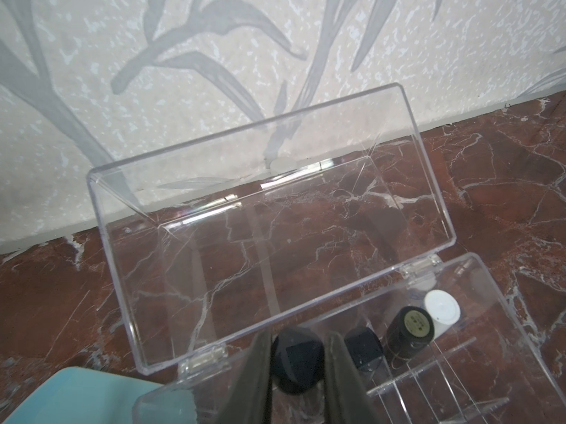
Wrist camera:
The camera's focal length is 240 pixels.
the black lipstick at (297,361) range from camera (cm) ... 8.0
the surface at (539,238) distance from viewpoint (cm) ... 22.4
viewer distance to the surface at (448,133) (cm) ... 34.2
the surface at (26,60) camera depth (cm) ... 23.3
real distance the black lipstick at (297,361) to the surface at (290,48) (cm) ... 30.0
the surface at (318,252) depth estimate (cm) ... 25.0
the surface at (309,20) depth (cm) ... 26.4
